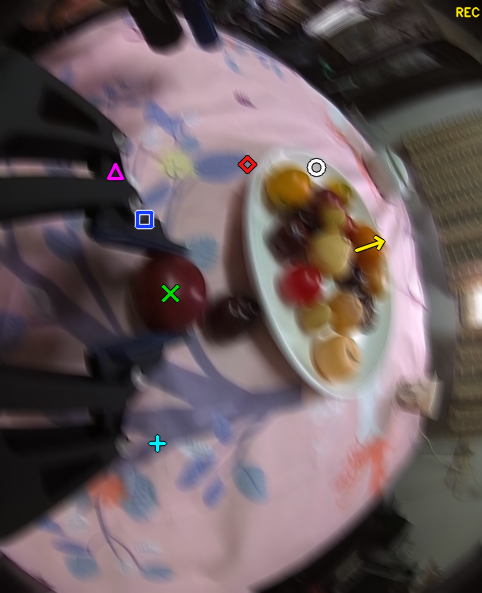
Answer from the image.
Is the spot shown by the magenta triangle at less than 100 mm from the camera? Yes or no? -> Yes.
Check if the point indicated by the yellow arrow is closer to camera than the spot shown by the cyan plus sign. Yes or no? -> No.
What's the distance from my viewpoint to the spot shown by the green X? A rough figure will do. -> 100 mm.
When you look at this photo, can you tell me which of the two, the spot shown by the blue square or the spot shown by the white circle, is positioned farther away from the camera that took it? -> The spot shown by the white circle.
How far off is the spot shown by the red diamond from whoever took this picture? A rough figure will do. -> 196 mm.
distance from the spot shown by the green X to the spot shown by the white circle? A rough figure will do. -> 228 mm.
